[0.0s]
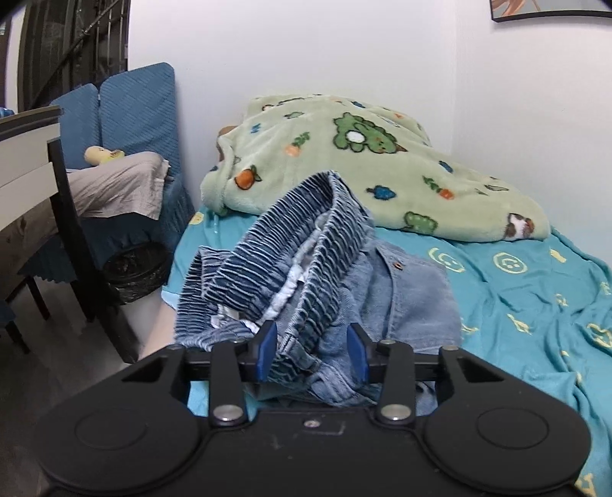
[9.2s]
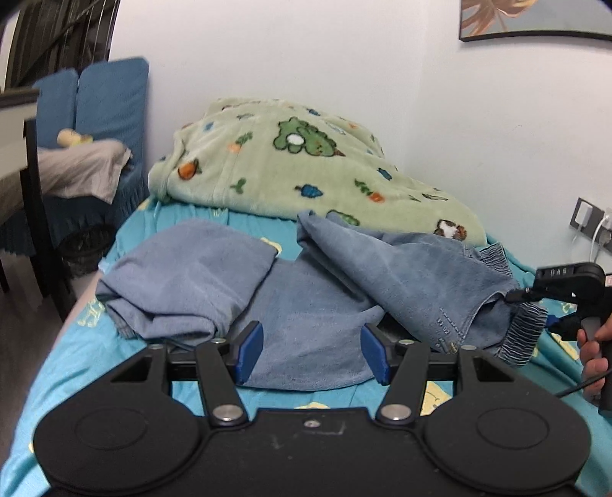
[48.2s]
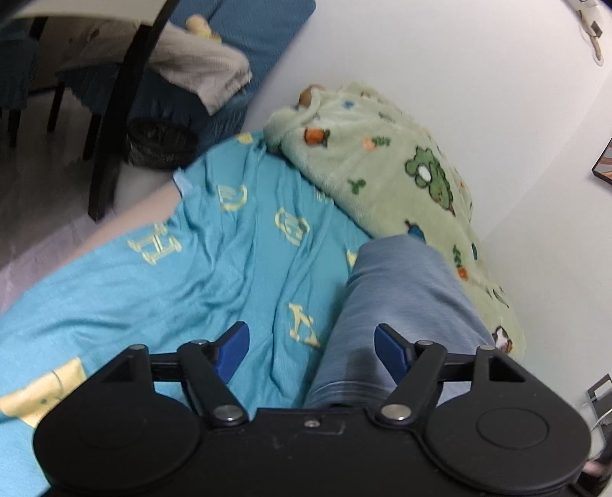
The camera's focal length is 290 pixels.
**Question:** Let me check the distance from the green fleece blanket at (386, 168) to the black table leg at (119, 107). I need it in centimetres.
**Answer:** 61.5 cm

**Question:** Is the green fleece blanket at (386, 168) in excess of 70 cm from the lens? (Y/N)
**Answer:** N

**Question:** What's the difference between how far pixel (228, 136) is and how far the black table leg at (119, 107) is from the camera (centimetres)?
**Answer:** 45.2 cm

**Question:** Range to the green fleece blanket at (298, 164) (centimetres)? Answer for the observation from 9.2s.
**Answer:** 63.9 cm

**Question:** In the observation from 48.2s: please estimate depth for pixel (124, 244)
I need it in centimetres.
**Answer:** 22.4 cm

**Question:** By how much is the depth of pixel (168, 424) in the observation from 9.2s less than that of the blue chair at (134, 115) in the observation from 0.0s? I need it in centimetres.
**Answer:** 77.3 cm

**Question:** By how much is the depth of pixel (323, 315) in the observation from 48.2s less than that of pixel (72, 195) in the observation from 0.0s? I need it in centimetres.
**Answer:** 26.8 cm

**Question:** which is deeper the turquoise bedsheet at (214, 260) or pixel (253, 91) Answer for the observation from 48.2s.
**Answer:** pixel (253, 91)

